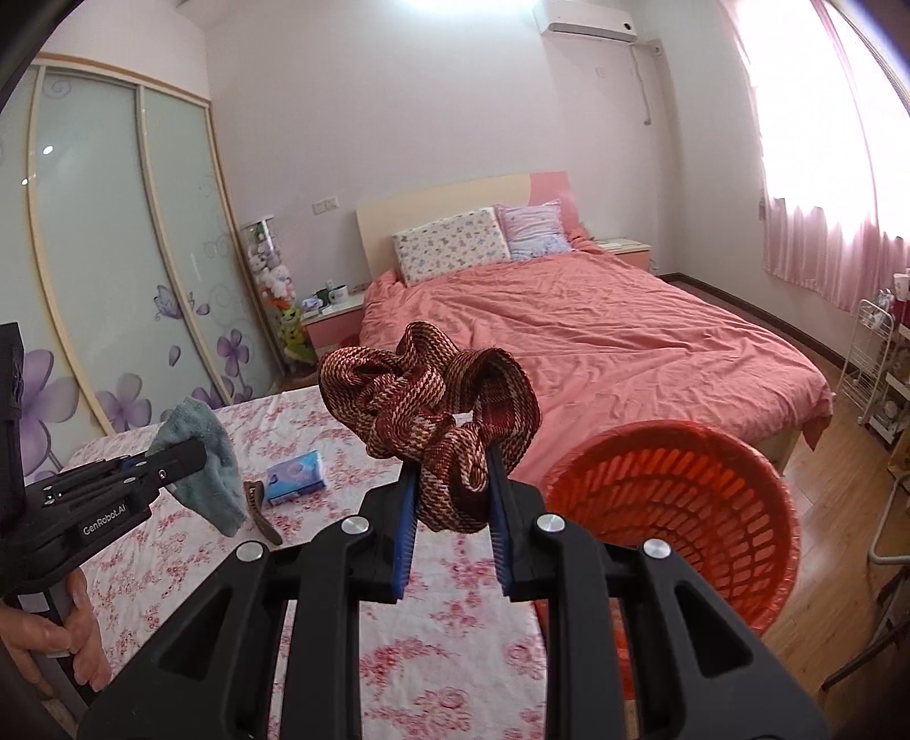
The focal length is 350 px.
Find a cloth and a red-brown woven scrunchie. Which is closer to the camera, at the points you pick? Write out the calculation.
Cloth: at (211, 461), depth ≈ 16.6 cm
Red-brown woven scrunchie: at (433, 410), depth ≈ 11.8 cm
Compare the depths: 11.8 < 16.6
Closer: red-brown woven scrunchie
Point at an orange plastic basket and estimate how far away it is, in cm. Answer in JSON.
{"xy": [683, 513], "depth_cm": 35.9}
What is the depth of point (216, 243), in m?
1.761
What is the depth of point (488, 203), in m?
2.136
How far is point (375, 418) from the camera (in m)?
0.115
